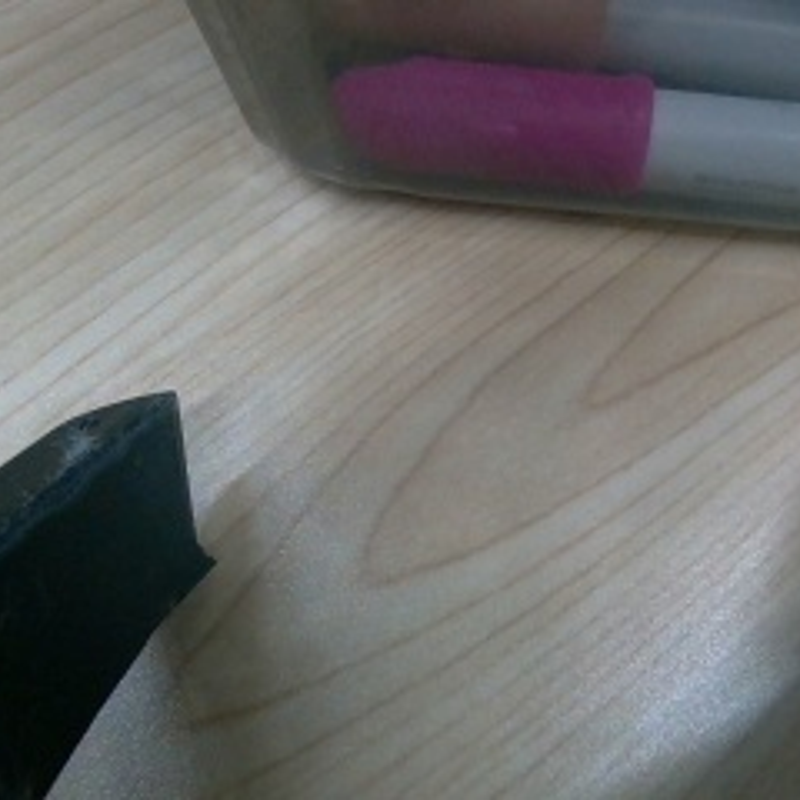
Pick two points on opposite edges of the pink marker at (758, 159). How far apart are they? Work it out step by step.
True span ~ 1.4 cm
Endpoints: (754, 205), (765, 102)
Span in the image = sqrt((765 - 754)**2 + (205 - 102)**2) = 104 px
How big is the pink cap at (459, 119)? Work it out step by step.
True span ~ 4.5 cm
Endpoints: (339, 109), (648, 137)
Span in the image = sqrt((648 - 339)**2 + (137 - 109)**2) = 310 px
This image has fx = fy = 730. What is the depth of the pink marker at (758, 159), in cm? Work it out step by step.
Depth = focal length * true span / span in the image = 730 * 1.4 / 104 = 9.8 cm
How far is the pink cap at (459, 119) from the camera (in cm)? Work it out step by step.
Depth = focal length * true span / span in the image = 730 * 4.5 / 310 = 10.6 cm
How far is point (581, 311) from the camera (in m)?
0.11
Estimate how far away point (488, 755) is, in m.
0.09
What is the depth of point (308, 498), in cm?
10.2
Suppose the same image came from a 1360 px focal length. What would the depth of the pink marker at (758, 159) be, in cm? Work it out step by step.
Depth = focal length * true span / span in the image = 1360 * 1.4 / 104 = 18.3 cm
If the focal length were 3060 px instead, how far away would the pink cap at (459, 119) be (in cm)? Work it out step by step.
Depth = focal length * true span / span in the image = 3060 * 4.5 / 310 = 44.4 cm
